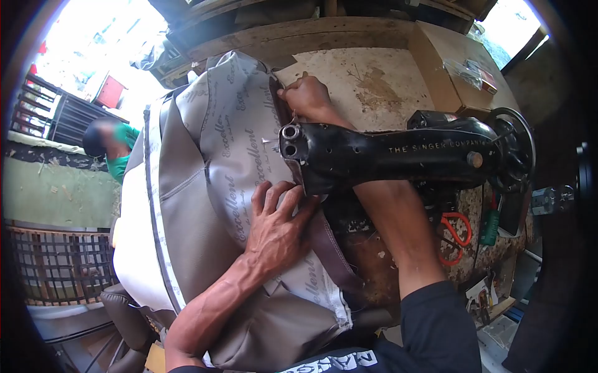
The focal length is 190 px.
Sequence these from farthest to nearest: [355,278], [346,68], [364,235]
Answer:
1. [346,68]
2. [364,235]
3. [355,278]

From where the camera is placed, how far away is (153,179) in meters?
0.35

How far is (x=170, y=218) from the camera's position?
0.993 ft

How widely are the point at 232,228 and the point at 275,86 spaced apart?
28.0 centimetres

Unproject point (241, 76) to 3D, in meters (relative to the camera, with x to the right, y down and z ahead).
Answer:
(-0.104, -0.217, 0.305)

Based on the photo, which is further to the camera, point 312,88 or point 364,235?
point 364,235

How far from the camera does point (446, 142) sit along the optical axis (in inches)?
5.56

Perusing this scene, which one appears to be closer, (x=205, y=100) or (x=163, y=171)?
(x=205, y=100)

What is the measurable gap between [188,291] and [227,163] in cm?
25.2

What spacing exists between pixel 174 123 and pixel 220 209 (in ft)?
0.61

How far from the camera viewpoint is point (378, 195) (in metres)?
0.24

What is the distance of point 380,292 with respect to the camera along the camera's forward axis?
0.29 m

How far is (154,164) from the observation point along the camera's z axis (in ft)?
1.17

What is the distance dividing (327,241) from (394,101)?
313 millimetres

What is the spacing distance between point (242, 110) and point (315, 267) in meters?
0.32

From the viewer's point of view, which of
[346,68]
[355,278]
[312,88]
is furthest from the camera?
[346,68]

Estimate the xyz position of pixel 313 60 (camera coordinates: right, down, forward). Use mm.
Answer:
(39, -307, 373)

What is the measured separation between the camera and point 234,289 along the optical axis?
0.819ft

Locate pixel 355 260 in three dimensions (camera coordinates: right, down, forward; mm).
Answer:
(101, 121, 306)

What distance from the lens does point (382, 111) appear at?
1.090ft

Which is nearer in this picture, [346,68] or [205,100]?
[205,100]

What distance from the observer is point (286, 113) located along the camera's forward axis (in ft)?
1.09

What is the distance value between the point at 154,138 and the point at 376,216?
1.643 ft
